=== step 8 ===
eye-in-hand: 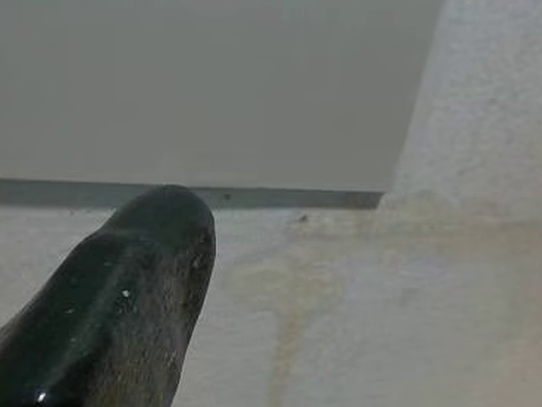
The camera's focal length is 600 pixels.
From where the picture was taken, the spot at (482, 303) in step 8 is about thirty-two centimetres away.
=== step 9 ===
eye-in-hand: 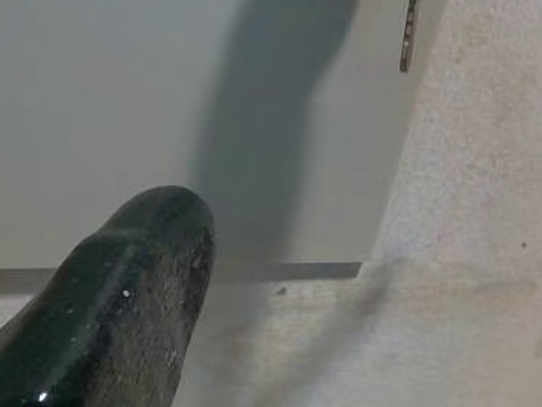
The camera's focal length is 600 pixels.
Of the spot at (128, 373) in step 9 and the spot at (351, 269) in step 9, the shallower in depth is the spot at (128, 373) in step 9.
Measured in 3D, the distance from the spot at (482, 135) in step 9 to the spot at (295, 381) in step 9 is fourteen centimetres.
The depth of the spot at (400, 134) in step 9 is twenty-four centimetres.
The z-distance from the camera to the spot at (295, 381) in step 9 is twenty-eight centimetres.
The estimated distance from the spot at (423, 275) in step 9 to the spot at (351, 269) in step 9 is four centimetres.
